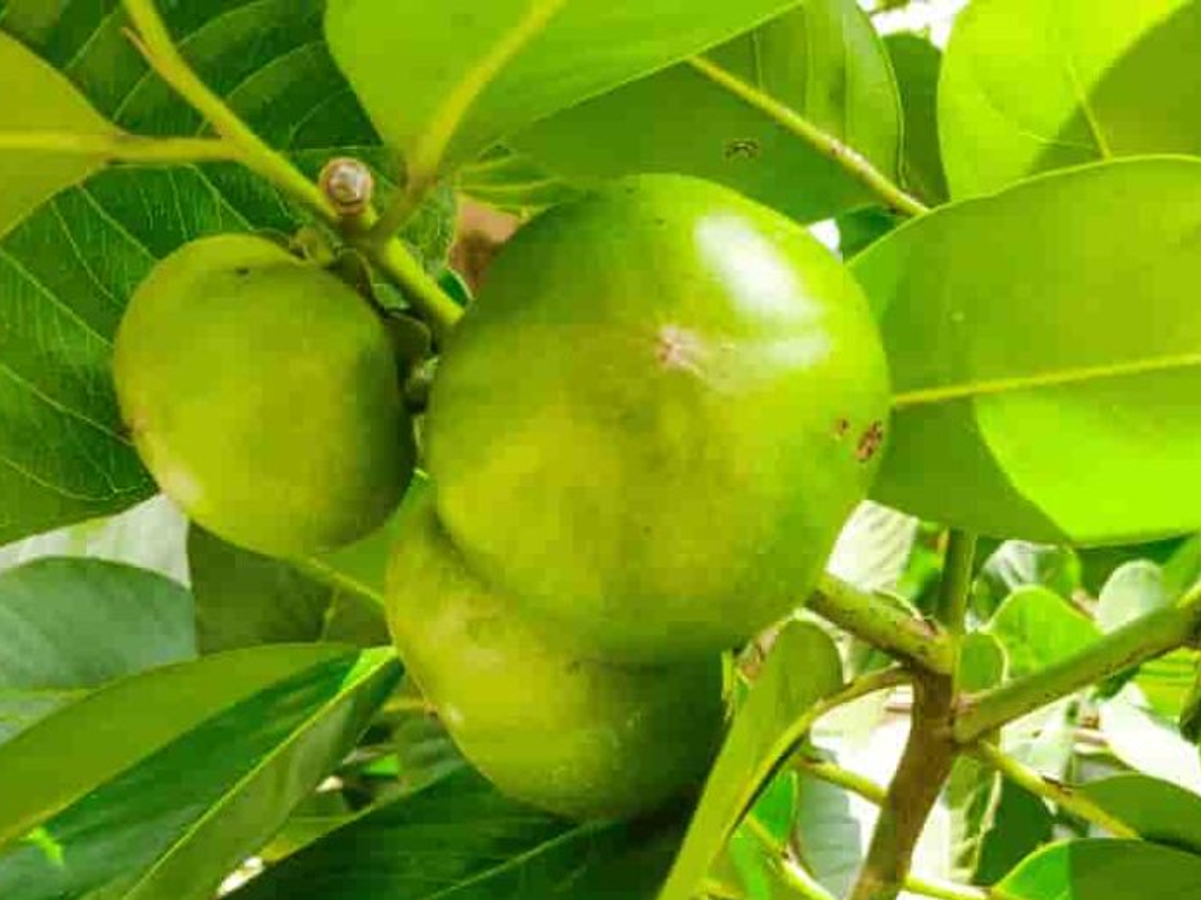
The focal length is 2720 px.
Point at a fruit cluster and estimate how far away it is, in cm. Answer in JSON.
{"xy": [540, 464], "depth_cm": 36.2}
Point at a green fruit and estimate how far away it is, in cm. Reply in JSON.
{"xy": [656, 419], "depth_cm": 35.9}
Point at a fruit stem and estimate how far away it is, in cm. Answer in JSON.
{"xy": [1103, 655], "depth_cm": 44.9}
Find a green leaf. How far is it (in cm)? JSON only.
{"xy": [1113, 366], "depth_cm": 41.2}
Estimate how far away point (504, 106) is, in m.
0.388
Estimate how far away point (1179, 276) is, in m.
0.403
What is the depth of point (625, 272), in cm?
36.7
